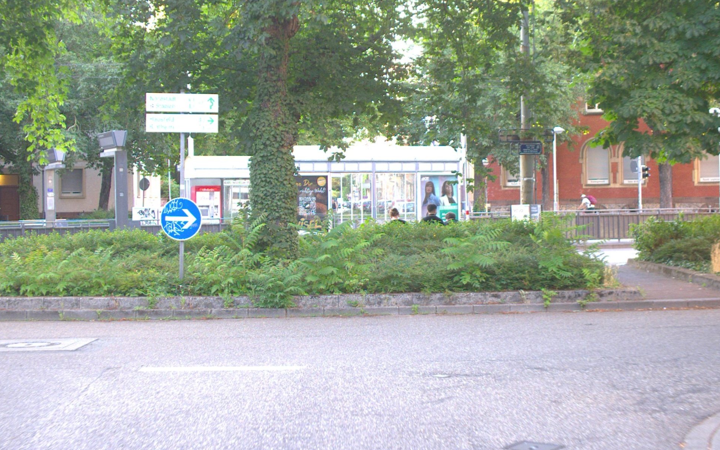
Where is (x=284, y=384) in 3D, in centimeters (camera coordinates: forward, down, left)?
(1066, 130, 62)

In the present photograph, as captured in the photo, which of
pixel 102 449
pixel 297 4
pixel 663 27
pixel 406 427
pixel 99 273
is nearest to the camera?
pixel 102 449

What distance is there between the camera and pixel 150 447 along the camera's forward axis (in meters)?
7.93

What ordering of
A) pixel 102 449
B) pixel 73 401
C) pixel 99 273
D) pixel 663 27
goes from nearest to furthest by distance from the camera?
pixel 102 449
pixel 73 401
pixel 99 273
pixel 663 27

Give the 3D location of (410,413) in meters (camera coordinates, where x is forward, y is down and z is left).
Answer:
(9.06, 1.31, -0.35)

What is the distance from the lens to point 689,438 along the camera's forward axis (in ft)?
27.0

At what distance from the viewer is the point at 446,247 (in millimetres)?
20476

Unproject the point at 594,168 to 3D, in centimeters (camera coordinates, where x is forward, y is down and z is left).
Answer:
(7245, -315, -1311)

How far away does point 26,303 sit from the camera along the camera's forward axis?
703 inches

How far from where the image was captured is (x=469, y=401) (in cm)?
965

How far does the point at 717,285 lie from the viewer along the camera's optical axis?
2013cm

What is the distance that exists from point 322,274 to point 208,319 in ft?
5.76

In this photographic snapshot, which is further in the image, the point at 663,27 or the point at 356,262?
the point at 663,27

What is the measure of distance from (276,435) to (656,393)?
11.0ft

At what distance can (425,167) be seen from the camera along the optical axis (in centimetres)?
3559

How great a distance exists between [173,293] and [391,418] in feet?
30.3

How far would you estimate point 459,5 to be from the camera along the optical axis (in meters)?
23.7

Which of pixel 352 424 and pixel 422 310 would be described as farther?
pixel 422 310

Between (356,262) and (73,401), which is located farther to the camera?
(356,262)

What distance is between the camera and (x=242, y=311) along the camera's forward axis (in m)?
17.5

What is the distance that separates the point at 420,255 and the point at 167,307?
4.60 metres

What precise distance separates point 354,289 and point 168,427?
31.2ft

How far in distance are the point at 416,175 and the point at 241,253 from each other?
14763 mm
